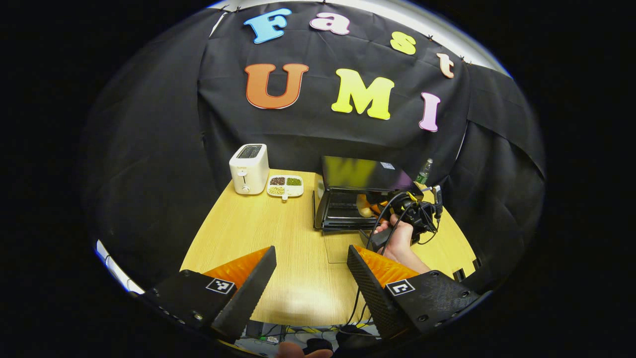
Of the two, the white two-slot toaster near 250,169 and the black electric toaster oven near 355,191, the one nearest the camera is the black electric toaster oven.
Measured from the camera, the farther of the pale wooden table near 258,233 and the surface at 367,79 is the surface at 367,79.
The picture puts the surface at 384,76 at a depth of 581 mm.
